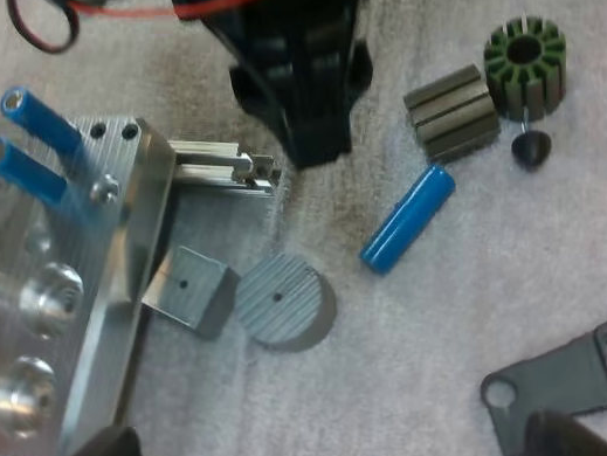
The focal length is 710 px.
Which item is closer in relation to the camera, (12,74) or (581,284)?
(581,284)

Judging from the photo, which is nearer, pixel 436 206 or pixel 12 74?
pixel 436 206

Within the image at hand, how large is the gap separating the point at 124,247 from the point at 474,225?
0.19 meters

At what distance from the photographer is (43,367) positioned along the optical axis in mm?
379

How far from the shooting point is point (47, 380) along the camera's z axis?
376 mm

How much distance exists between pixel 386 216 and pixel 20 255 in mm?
210

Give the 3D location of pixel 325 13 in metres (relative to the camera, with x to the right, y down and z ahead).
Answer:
(0.008, -0.074, 0.249)

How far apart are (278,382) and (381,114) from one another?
0.555 ft

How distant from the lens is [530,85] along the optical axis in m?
0.36

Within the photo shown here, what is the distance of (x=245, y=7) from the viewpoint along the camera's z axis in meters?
0.24

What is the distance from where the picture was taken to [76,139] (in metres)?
0.42

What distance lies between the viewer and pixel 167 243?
0.45 meters

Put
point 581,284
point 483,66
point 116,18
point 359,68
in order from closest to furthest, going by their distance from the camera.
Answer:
point 359,68
point 581,284
point 483,66
point 116,18

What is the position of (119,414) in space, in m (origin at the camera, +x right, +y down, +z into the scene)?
(-0.108, 0.110, 0.417)

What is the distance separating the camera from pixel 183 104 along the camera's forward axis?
48.1 cm

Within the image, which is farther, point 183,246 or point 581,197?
point 183,246

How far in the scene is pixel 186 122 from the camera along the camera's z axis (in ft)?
1.56

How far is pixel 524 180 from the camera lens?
0.39 m

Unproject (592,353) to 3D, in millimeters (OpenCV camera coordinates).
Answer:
(133, 58, 330)

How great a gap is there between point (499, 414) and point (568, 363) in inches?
1.58

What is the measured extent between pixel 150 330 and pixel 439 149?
0.20 metres

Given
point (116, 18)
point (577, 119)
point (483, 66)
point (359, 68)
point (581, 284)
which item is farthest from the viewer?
point (116, 18)

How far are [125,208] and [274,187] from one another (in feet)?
0.29
